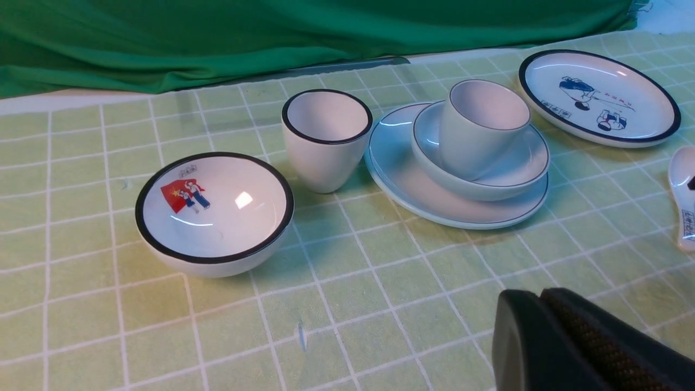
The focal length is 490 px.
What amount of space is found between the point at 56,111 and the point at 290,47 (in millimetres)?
257

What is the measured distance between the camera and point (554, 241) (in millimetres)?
442

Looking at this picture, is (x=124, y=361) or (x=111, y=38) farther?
(x=111, y=38)

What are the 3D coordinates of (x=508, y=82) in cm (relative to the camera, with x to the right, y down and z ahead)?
(20.2, -15.1, 62.3)

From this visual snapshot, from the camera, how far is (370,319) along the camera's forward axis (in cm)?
36.7

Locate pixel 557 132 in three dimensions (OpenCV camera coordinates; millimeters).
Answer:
(237, -79, 559)

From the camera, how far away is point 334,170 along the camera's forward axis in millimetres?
416

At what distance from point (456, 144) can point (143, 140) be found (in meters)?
0.30

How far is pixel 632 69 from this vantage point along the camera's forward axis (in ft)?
2.09

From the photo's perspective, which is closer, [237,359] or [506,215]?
[237,359]

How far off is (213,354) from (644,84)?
59.9 centimetres

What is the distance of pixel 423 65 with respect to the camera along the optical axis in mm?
627

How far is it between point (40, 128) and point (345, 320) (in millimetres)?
351

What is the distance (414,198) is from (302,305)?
0.15 m

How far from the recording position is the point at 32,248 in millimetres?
380

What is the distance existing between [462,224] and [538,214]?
0.307 ft

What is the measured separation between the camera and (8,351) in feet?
1.06

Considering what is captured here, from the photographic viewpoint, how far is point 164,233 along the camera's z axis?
1.174ft

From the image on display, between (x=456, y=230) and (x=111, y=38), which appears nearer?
(x=456, y=230)

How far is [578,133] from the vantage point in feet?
1.75

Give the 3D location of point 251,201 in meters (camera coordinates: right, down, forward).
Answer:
(-0.080, 0.000, 0.404)

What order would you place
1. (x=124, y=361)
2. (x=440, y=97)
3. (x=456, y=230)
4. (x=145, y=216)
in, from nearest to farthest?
(x=124, y=361) < (x=145, y=216) < (x=456, y=230) < (x=440, y=97)

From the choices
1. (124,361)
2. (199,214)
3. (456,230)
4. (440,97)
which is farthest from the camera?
(440,97)
